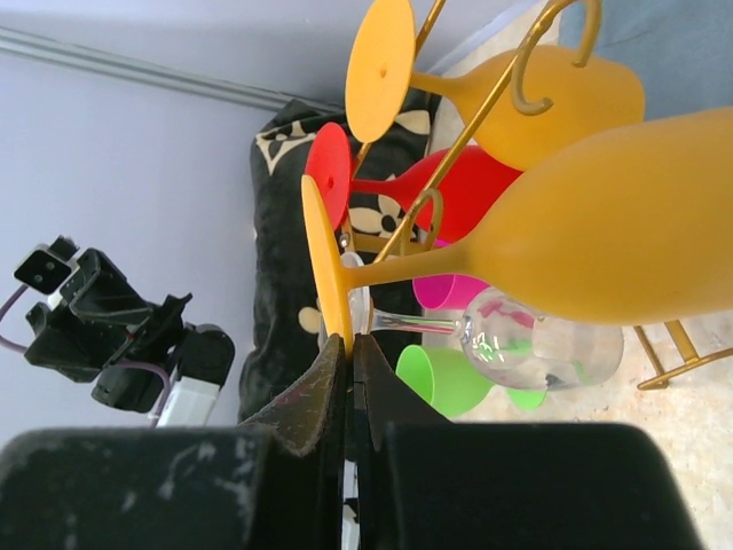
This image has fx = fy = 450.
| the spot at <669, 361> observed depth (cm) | 41.1 |
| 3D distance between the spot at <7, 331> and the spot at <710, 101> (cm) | 99.9 |
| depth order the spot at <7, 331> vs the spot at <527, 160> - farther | spot at <7, 331> |
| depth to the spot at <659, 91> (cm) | 41.4 |
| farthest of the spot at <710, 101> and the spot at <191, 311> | spot at <191, 311> |
